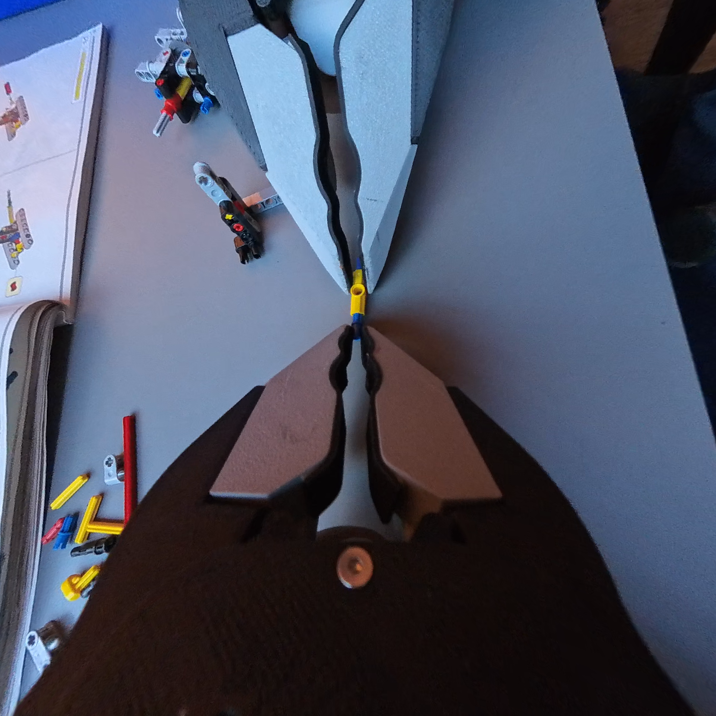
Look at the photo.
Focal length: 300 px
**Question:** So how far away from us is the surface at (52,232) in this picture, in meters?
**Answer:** 0.212 m.

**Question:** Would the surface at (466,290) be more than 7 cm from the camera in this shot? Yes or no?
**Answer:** Yes.

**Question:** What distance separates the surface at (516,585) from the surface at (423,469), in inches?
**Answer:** 1.0 in.

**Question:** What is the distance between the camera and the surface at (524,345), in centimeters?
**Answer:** 13.8 cm.

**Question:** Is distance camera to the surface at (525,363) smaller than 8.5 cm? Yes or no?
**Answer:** No.

